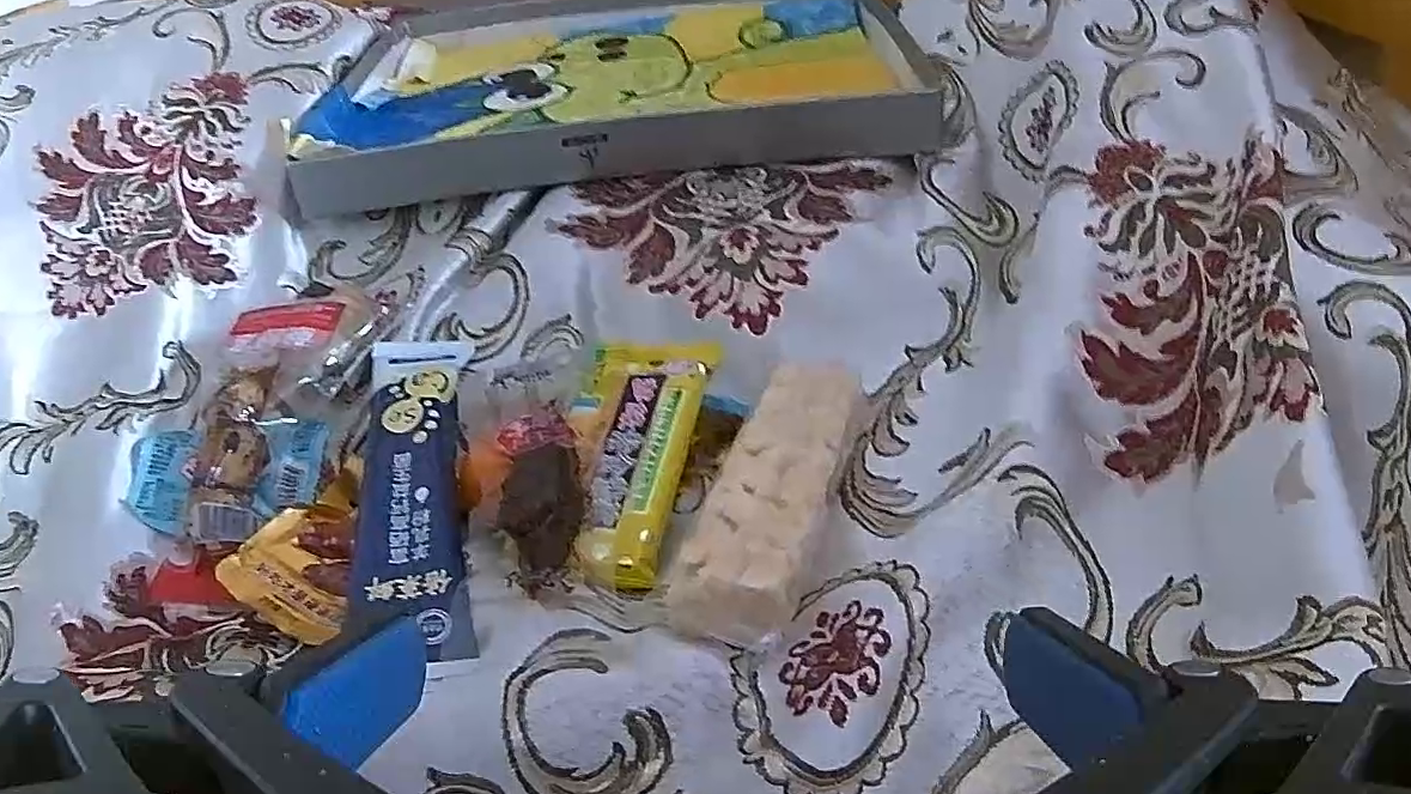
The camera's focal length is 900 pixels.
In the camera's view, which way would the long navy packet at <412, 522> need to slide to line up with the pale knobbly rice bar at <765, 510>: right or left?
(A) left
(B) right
(B)
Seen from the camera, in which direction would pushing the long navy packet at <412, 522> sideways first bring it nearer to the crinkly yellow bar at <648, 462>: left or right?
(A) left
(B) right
(B)
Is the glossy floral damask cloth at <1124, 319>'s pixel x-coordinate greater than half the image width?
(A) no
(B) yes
(B)
